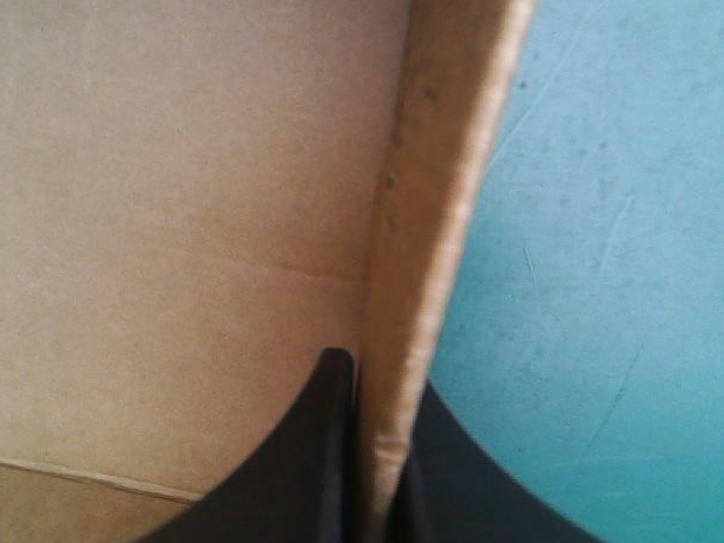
[request] Distance of pixel 685,256 from the lens?
[reply] 0.187 m.
[request] Not the pixel distance, the real one: how far is pixel 697,468 from pixel 40,439?
[reply] 0.229 m.
[request] Tell me the distance from the viewpoint to pixel 697,468.
[reply] 0.202 m.
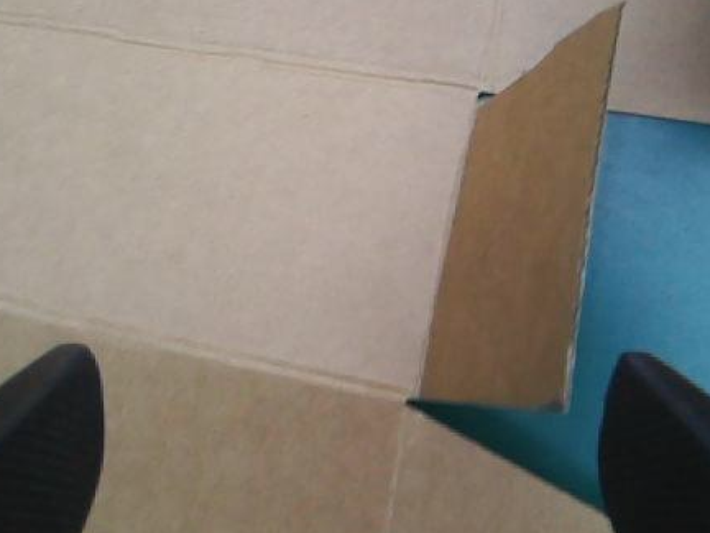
[request] Distance of pixel 666,224 from the lens?
[reply] 0.257 m.
[request] Not the pixel distance, the real one: how far is pixel 661,148 from pixel 699,463?
[reply] 0.180 m.
[request] Tell me the distance from the viewpoint to pixel 699,463.
[reply] 0.096 m.
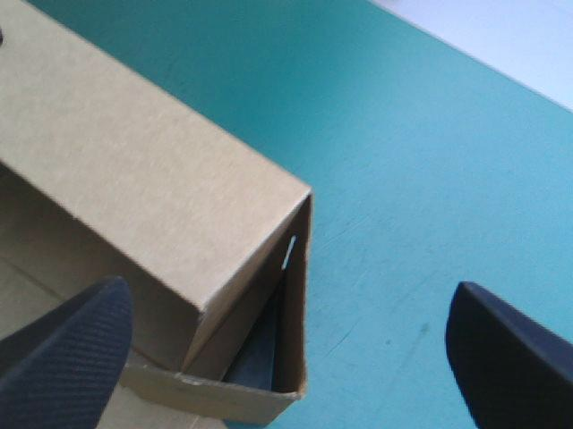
[request] Distance of pixel 360,137 from the lens?
[reply] 0.497 m.
[request] Not the pixel distance, the real one: how far is pixel 155,408 from pixel 76,245?
[reply] 0.158 m.
[request] Tell me the distance from the viewpoint to pixel 312,410.
[reply] 0.361 m.
